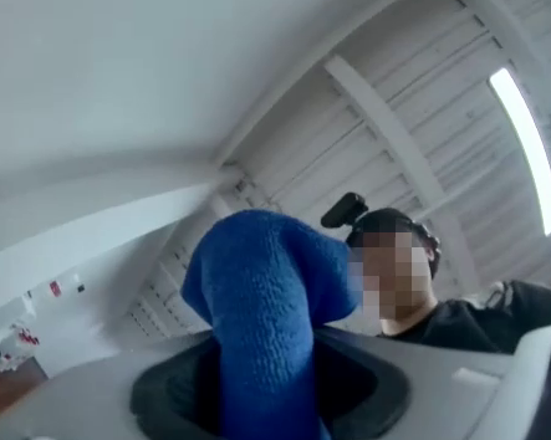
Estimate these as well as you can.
**Question:** Of the surface at (233,112) and the surface at (255,274), which sits deeper in the scene?
**Answer:** surface at (233,112)

**Question:** What distance separates the surface at (177,264) from the camera (m)? Just the number.
**Answer:** 2.6

**Question:** Measure the straight-line distance from the surface at (233,112) to the surface at (292,131). Give it in m. Just the number.
**Answer:** 0.7

**Question:** I'd like the distance from the camera to the surface at (192,190). Give it in m. Just the number.
**Answer:** 1.4

**Question:** Work out how far the surface at (287,197) is from the camera's viewpoint. Give it in m. Just the number.
**Answer:** 2.0

**Question:** please estimate depth for the surface at (292,131)
Give it in m. Just the number.
**Answer:** 1.7

